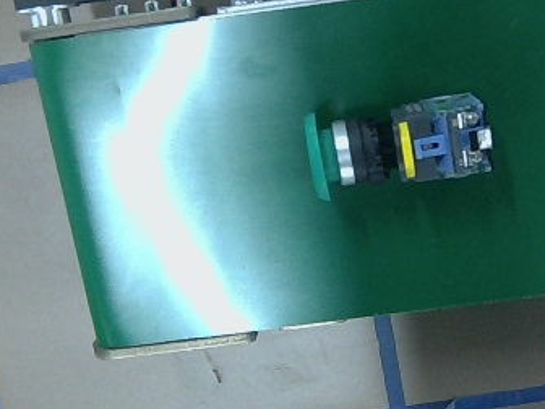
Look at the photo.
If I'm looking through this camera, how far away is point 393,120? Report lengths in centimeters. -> 32.0 cm
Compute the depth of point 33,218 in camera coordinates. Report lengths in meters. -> 0.444 m
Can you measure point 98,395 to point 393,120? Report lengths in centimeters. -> 26.2 cm
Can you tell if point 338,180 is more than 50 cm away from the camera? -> No
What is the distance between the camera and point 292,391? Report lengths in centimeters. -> 45.7 cm
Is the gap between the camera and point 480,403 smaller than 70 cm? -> Yes
